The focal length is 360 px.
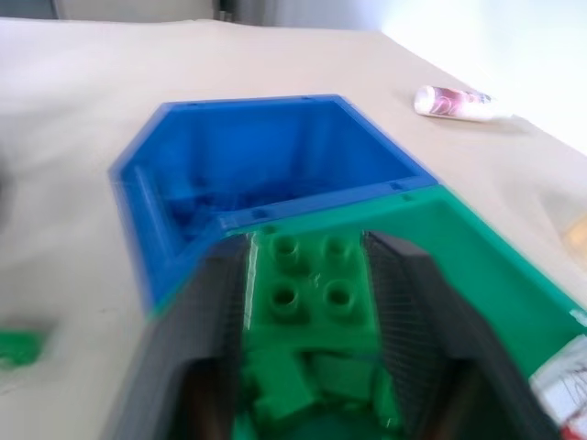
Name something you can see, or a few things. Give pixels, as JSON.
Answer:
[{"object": "square green block", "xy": [312, 285]}]

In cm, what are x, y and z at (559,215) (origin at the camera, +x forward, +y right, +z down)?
(38.3, 28.9, -0.4)

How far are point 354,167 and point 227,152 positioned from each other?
0.101m

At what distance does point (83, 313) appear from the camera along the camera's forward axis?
8.53 inches

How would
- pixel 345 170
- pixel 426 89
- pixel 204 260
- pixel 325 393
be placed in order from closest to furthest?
pixel 204 260 < pixel 325 393 < pixel 345 170 < pixel 426 89

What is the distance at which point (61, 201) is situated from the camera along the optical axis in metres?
0.288

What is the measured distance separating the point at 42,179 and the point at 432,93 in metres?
0.480

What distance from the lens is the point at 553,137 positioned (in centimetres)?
54.5

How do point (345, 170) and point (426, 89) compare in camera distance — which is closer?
point (345, 170)

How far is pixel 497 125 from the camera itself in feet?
1.800

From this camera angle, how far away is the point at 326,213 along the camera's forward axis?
175 millimetres

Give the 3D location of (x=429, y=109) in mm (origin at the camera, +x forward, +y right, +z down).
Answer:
(511, 200, -156)

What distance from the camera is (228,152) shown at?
27.3 centimetres

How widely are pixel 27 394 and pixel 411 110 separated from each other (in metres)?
0.537

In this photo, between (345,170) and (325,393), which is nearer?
(325,393)

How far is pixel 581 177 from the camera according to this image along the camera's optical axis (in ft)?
1.513

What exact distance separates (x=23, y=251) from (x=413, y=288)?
0.272 meters

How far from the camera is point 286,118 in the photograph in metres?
0.279
